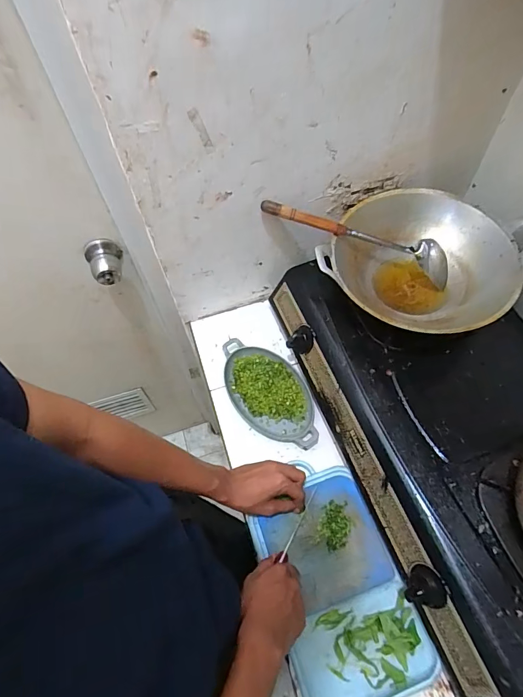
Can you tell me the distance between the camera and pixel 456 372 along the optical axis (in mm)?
640

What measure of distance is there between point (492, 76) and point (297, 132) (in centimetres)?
32.2

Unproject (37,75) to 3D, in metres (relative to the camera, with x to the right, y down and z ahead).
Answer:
(-0.270, -0.329, 0.471)

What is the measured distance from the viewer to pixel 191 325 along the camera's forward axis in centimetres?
84.4

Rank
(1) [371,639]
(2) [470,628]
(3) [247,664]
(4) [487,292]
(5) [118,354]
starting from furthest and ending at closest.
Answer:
(5) [118,354]
(4) [487,292]
(1) [371,639]
(2) [470,628]
(3) [247,664]

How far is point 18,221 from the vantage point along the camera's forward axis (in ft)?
2.081

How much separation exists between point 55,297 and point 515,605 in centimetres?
89.3

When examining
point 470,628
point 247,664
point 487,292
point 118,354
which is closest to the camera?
point 247,664

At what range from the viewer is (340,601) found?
56.9cm

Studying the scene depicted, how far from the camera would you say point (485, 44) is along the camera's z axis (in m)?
0.557

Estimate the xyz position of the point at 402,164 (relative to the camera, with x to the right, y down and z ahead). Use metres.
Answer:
(0.245, -0.320, 0.679)

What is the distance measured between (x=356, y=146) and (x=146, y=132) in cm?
32.1

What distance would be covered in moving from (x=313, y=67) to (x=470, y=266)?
1.338 feet

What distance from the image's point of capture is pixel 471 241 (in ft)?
2.237

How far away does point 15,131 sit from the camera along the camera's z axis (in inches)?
20.33

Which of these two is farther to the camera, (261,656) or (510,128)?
(510,128)

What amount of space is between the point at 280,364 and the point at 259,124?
411 millimetres

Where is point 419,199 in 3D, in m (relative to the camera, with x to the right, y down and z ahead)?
(0.281, -0.264, 0.693)

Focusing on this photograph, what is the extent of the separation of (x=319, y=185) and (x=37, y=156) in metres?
0.430

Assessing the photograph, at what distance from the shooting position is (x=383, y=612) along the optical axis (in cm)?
56.5

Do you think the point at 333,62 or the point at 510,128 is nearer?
the point at 333,62

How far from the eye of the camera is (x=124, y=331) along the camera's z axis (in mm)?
946
